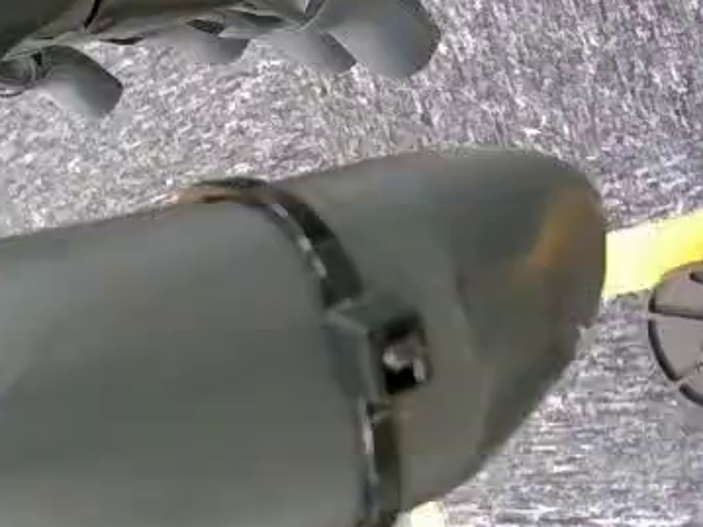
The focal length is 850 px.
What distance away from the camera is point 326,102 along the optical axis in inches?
25.52

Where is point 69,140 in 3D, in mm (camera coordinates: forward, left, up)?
(804, 276, 122)

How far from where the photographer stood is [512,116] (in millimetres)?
580

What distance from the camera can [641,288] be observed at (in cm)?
55.8

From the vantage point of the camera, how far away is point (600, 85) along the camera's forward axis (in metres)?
0.548

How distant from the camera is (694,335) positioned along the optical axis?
0.538 meters

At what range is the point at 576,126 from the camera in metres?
0.560

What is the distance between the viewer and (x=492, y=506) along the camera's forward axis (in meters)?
0.650

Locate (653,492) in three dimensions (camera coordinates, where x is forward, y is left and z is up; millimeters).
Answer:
(586, -191, -148)

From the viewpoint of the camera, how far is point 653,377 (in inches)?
22.42

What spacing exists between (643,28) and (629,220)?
0.372ft

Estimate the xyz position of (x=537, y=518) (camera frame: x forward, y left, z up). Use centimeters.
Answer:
(63.3, -12.9, -18.2)

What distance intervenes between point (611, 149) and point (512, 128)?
0.064 meters

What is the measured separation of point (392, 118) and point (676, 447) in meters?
0.284

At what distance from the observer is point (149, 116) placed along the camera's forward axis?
74.2 centimetres
